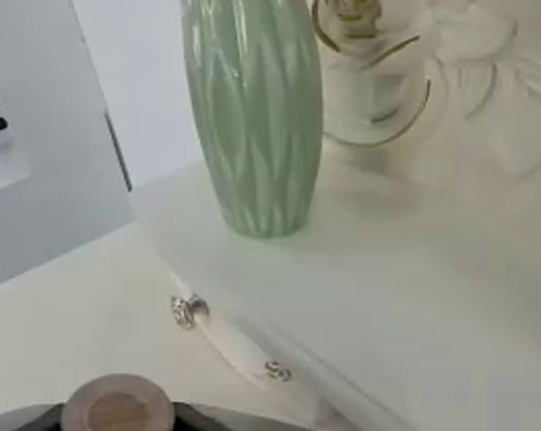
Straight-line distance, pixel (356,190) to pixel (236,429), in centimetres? Close to 14.7 centimetres.
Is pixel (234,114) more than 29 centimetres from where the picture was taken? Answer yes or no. No.
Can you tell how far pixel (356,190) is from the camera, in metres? It's roughly 0.194 metres from the lens.
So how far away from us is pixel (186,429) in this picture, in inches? Maybe 3.2 inches.
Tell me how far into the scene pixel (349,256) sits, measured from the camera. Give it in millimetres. 149 millimetres, roughly.
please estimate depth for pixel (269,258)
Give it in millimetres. It's roughly 149 millimetres from the lens.
